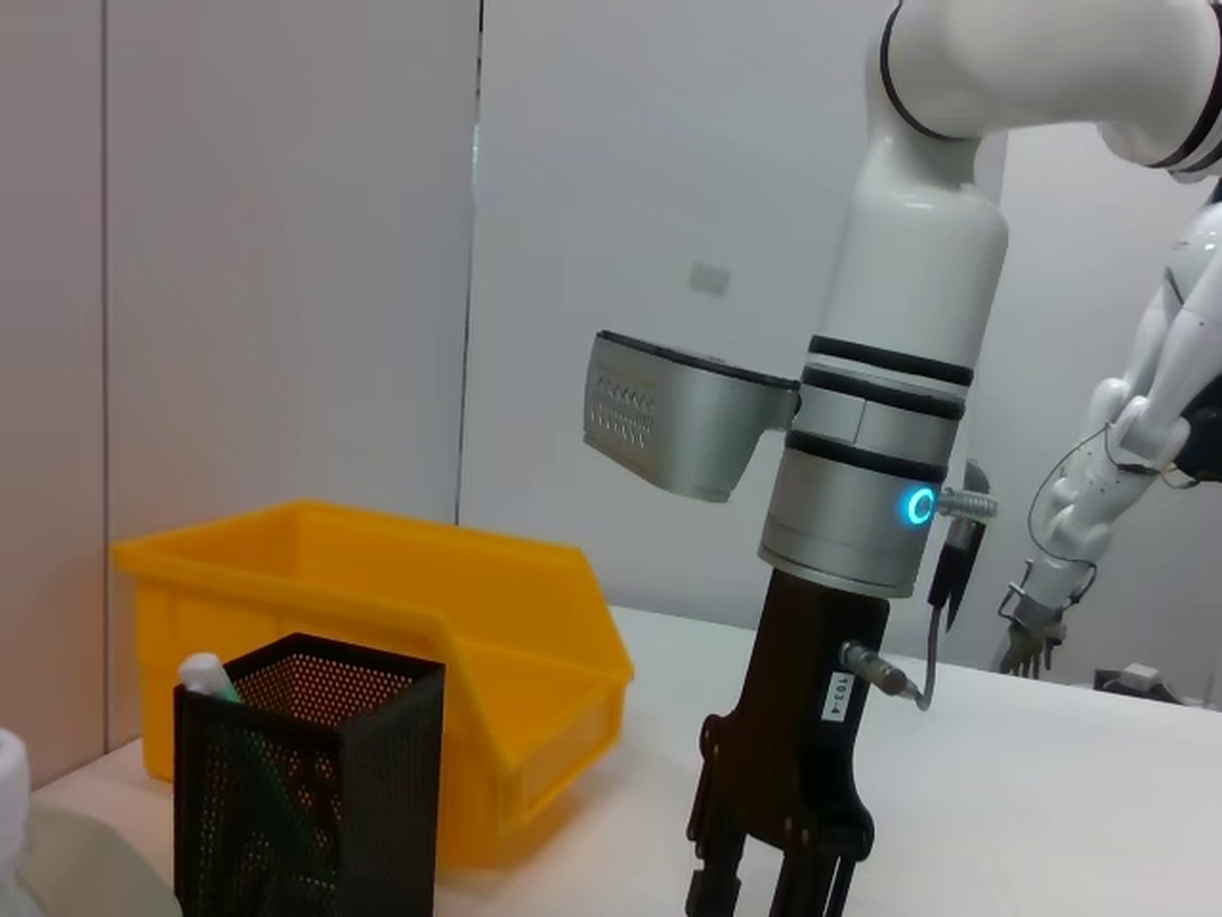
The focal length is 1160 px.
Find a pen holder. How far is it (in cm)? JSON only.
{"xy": [308, 782], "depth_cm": 39.9}
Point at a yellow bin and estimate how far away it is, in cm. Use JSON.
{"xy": [493, 606], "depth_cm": 61.9}
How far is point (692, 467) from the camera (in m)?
0.309
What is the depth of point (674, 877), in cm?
52.3
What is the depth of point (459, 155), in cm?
88.8
